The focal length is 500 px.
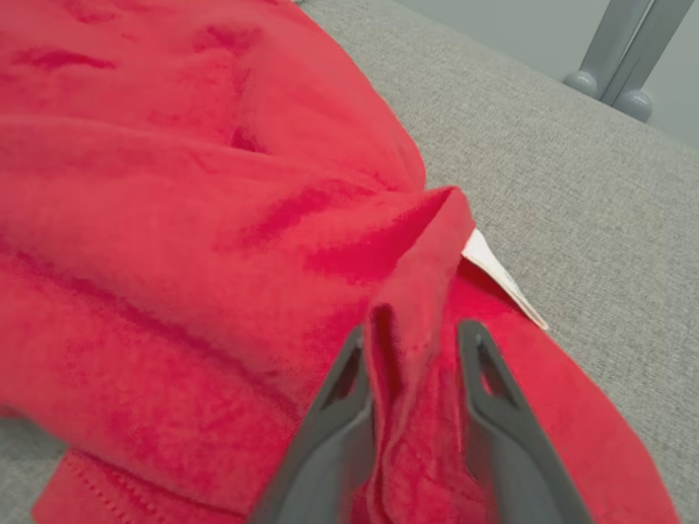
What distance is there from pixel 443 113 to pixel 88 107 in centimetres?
14.1

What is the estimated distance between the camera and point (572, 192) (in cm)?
20.6

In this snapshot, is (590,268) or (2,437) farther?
(590,268)

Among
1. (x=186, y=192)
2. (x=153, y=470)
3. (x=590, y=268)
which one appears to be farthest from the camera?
(x=590, y=268)

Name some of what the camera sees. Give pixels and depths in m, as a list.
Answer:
- grey metal post (644, 14): 0.435 m

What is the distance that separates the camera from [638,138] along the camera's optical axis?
24.2 cm

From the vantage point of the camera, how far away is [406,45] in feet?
0.863

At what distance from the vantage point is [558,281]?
0.173 m

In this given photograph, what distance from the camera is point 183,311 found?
0.417ft

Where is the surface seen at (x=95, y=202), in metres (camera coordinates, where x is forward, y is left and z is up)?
(0.145, 0.069, 0.016)

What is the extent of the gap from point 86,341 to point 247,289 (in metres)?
0.041

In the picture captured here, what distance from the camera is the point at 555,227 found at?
0.625ft

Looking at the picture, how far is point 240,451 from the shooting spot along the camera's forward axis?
0.115 meters

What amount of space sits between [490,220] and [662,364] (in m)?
0.079

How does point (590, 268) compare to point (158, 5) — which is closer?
point (590, 268)

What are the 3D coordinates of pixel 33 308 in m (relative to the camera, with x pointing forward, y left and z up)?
(0.133, 0.080, -0.012)

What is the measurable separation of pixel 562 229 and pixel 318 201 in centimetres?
10.3

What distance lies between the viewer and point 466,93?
242mm
